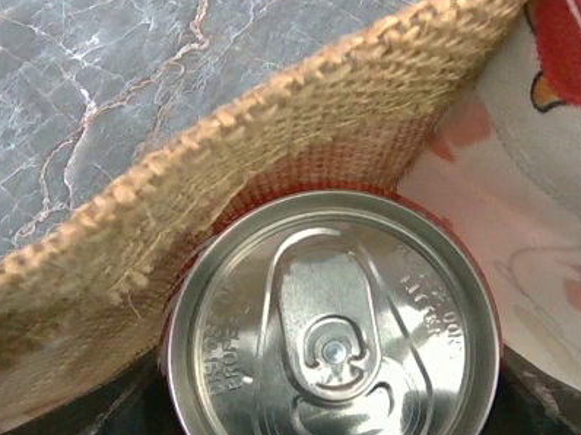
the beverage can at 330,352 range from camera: 0.099 meters
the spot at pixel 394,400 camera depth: 0.098 meters
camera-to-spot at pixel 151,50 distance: 0.224 meters
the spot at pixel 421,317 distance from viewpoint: 0.102 meters
